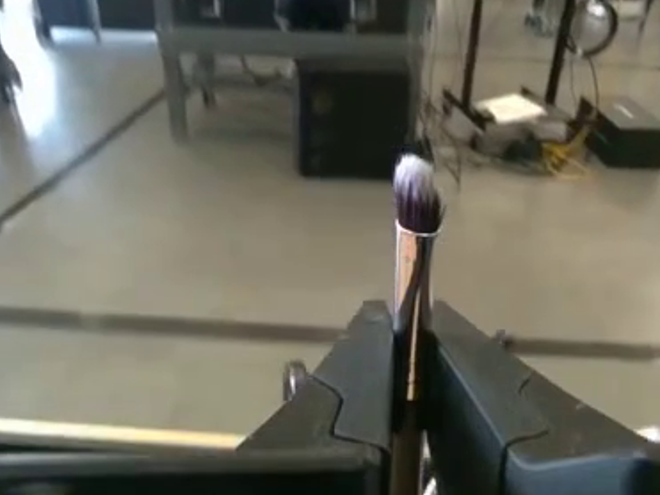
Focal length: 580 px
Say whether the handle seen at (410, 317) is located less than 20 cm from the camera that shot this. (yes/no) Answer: Yes
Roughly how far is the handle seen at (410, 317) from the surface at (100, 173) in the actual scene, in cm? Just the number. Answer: 264.1
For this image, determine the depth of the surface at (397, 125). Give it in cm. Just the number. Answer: 241.7
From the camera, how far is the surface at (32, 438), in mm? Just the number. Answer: 272
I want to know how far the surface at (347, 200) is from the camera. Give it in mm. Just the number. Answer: 2310
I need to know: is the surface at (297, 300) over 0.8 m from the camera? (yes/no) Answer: Yes
